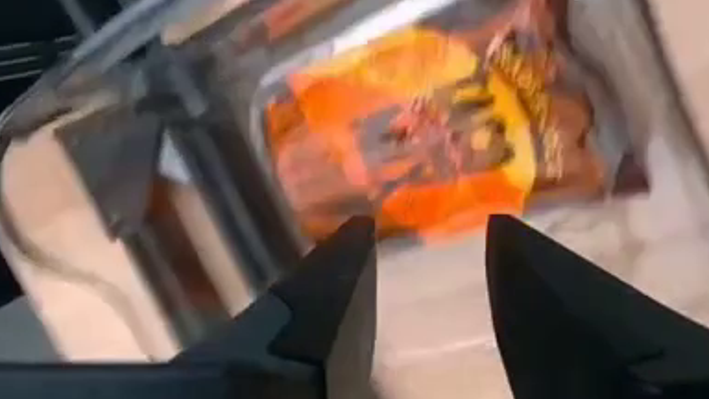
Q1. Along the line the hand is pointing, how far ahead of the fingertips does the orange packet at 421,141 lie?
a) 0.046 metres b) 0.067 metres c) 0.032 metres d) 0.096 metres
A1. d

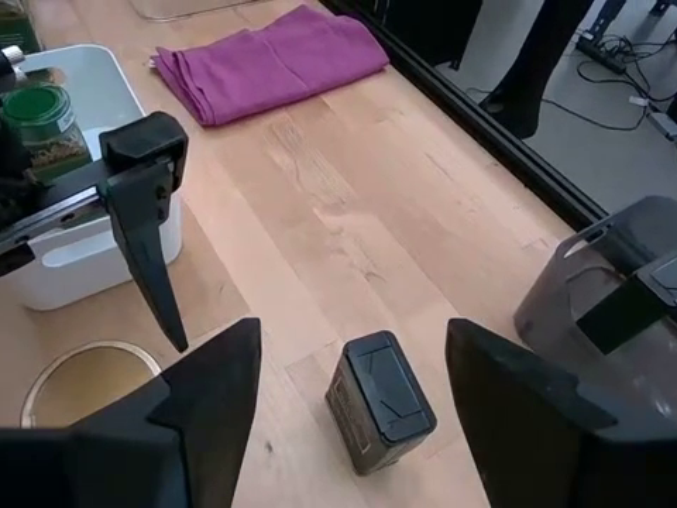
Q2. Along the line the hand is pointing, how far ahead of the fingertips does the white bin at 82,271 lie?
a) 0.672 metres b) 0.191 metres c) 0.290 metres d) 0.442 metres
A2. b

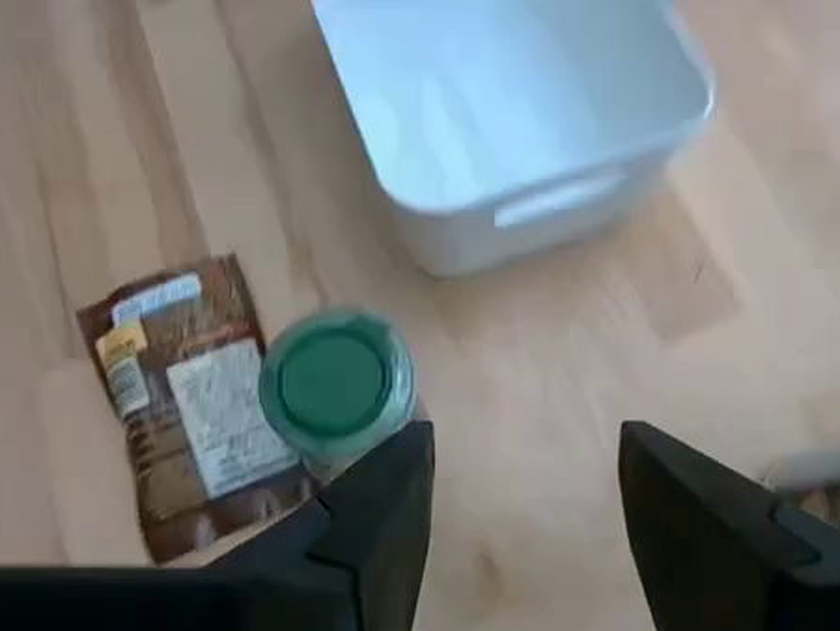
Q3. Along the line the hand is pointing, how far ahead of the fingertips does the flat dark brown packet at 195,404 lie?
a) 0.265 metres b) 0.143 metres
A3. b

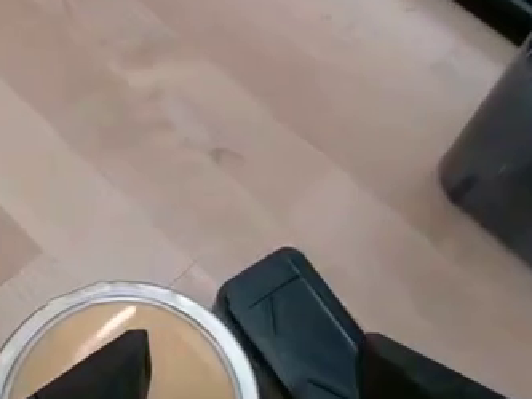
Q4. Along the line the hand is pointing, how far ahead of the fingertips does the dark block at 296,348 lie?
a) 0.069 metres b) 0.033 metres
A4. b

